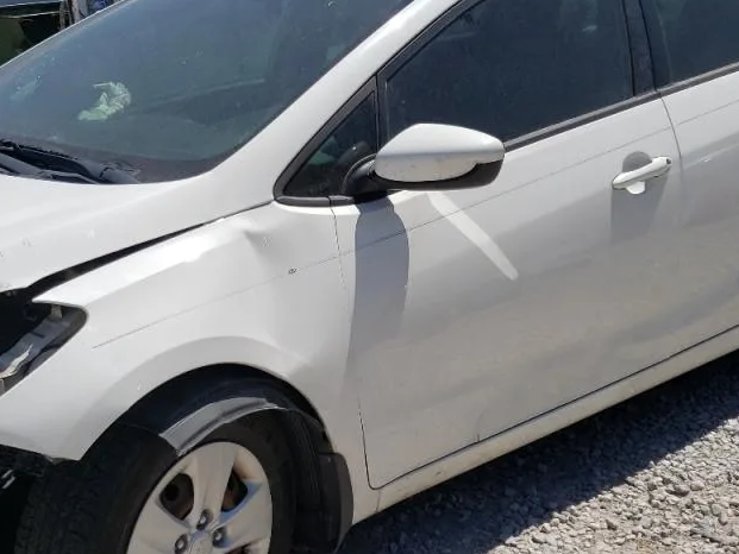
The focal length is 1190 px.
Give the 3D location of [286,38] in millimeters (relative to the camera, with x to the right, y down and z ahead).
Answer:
(-234, -665, 3314)

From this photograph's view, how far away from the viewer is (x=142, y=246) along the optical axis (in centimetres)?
264

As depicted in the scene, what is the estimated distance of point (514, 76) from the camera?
3.42 meters

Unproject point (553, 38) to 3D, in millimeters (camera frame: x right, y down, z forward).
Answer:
(536, -699, 3538)

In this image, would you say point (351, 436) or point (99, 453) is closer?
point (99, 453)

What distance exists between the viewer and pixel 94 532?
246cm

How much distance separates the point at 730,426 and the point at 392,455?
1676mm

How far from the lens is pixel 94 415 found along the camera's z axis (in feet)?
7.89

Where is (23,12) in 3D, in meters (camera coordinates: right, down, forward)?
(-3.89, -2.98, 13.15)

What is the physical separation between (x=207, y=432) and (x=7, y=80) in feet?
5.49

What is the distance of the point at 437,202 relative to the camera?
3092 millimetres

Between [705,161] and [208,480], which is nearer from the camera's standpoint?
[208,480]

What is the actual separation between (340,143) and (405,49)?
35 cm

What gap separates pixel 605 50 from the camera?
3.66 meters

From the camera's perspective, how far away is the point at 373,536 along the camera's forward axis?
3541 mm

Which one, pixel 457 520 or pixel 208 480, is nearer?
pixel 208 480

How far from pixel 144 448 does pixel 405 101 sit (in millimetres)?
1172

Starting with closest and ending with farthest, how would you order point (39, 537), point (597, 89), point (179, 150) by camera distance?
1. point (39, 537)
2. point (179, 150)
3. point (597, 89)

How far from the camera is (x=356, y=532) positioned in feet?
11.7

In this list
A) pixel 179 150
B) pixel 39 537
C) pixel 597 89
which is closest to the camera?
pixel 39 537

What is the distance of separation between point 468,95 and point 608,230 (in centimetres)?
58

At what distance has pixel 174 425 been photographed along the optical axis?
100 inches

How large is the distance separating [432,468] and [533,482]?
0.77 m
